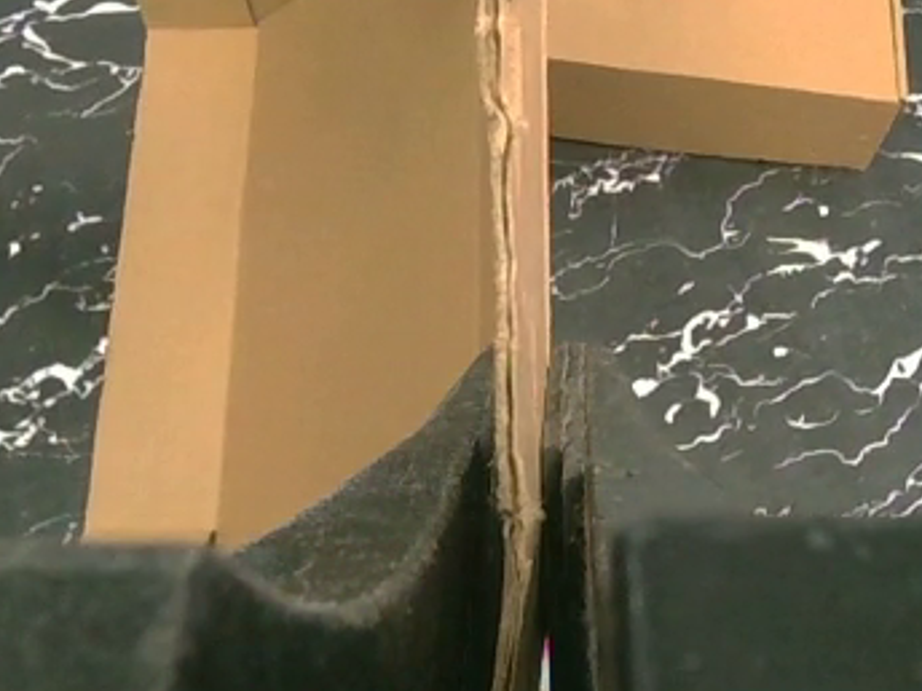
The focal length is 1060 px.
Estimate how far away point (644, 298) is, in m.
0.556
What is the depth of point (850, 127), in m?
0.573
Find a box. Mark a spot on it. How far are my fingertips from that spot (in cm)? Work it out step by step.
Where the fingertips would meet: at (542, 367), depth ≈ 14.9 cm
Box: at (314, 239), depth ≈ 46.8 cm
Forward = object depth - fingertip depth = 46.8 - 14.9 = 31.9 cm
Right of the fingertips ≈ -11.8 cm
Down from the fingertips ≈ -2.1 cm
Total distance = sqrt(forward^2 + right^2 + down^2) = sqrt(31.9^2 + (-11.8)^2 + (-2.1)^2) = 34.1 cm
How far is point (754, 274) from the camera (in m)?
0.571
